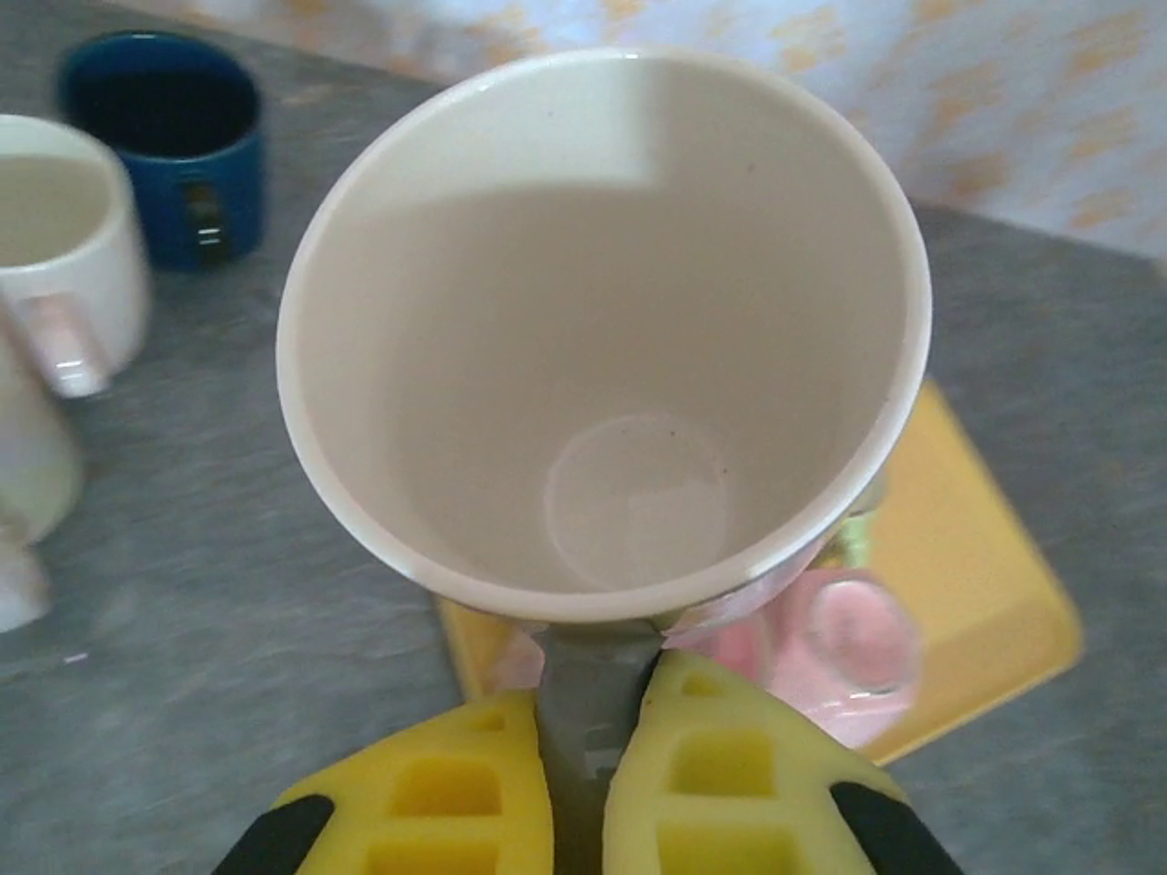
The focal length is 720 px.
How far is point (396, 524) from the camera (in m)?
0.09
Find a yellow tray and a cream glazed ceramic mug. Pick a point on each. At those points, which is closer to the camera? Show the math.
Yellow tray: at (954, 551), depth ≈ 46.3 cm
Cream glazed ceramic mug: at (602, 345), depth ≈ 14.1 cm
Comparison: 14.1 < 46.3
Answer: cream glazed ceramic mug
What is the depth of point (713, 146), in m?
0.11
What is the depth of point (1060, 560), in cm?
49.1
